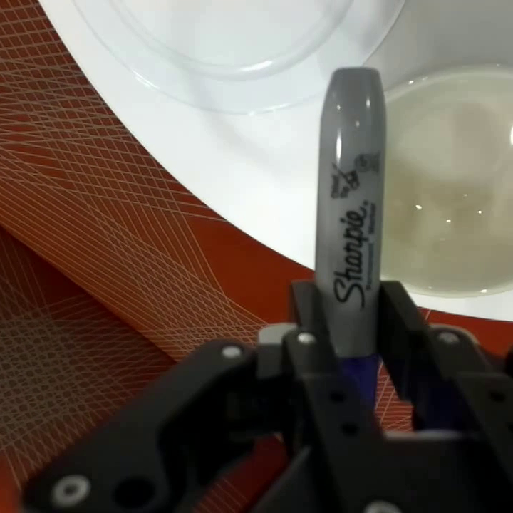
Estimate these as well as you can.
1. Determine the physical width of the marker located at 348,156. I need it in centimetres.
1.9 centimetres
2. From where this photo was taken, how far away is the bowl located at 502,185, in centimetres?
28.3 centimetres
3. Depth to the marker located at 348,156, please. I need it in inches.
5.9 inches
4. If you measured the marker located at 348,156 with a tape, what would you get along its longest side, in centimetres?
8.7 centimetres
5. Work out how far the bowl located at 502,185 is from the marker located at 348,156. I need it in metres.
0.172 metres
